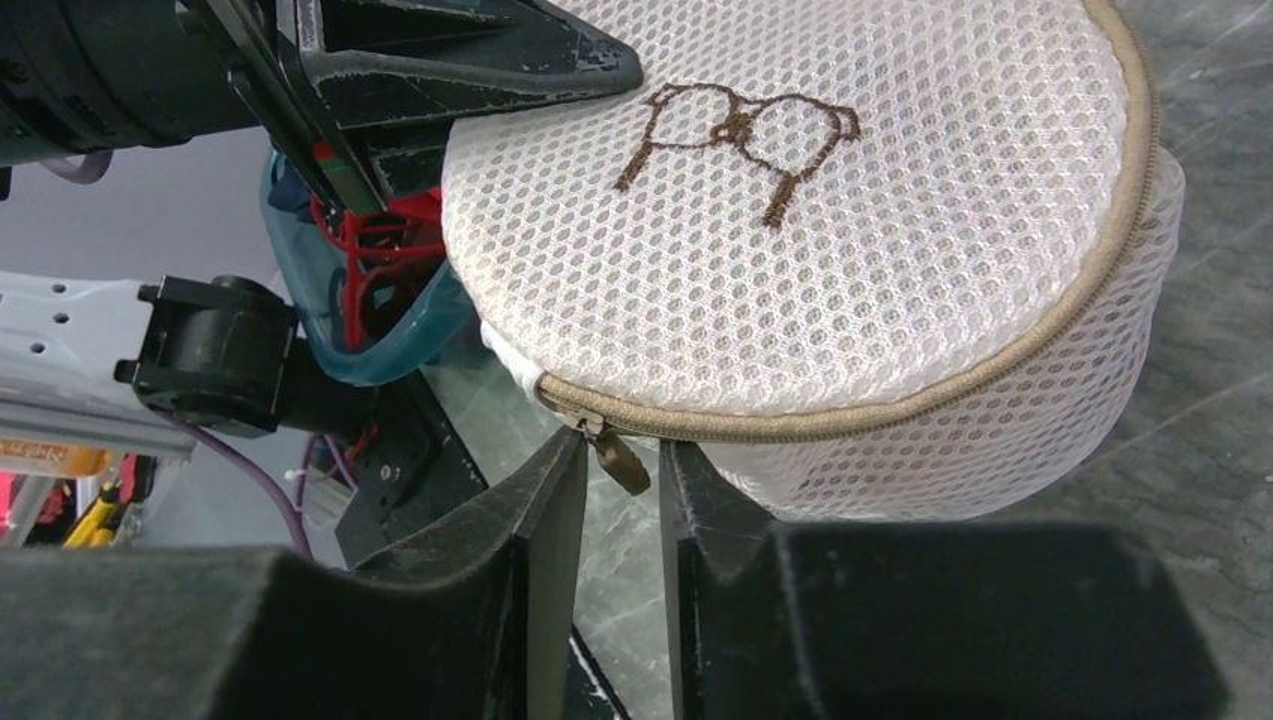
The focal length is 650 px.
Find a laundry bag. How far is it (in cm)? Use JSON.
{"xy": [811, 255], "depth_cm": 13.8}
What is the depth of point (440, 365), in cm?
44.6
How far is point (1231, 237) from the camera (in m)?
0.20
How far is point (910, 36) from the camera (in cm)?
15.5
